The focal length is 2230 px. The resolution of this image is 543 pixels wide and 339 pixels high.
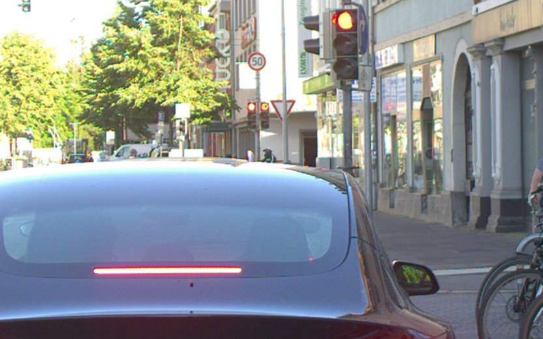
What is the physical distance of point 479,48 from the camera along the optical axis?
139 feet

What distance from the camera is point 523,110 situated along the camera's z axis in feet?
123

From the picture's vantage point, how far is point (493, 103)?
130 feet

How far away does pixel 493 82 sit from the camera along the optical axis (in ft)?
130

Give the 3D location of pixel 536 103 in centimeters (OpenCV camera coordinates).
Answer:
(440, -110, 3749)

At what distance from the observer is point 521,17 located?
3737cm

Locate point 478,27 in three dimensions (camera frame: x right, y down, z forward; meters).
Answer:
(3.90, -2.68, 42.49)

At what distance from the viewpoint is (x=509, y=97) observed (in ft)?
129

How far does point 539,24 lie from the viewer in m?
35.7

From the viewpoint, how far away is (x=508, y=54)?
3920 centimetres

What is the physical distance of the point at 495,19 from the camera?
40.4 meters
